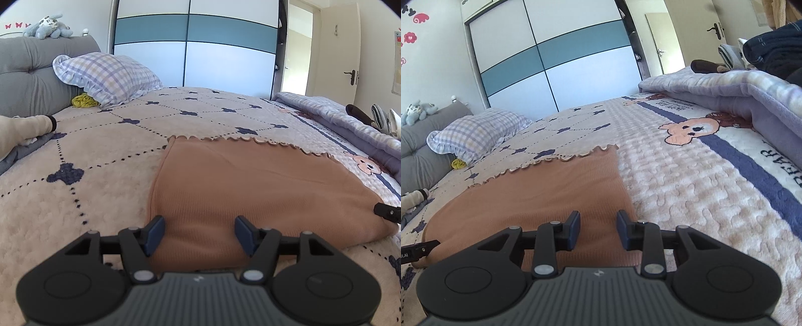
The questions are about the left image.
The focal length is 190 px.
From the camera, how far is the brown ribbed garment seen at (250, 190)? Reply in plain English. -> The brown ribbed garment seen at (250, 190) sits 18.3 centimetres from the camera.
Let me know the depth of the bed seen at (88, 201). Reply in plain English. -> The distance from the camera to the bed seen at (88, 201) is 18.5 centimetres.
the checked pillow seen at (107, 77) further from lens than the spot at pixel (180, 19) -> no
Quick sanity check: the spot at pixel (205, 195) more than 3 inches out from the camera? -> yes
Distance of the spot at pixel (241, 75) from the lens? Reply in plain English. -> The estimated depth of the spot at pixel (241, 75) from the camera is 155.7 centimetres.
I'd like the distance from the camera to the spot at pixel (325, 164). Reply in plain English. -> Measured from the camera, the spot at pixel (325, 164) is 29.0 centimetres away.
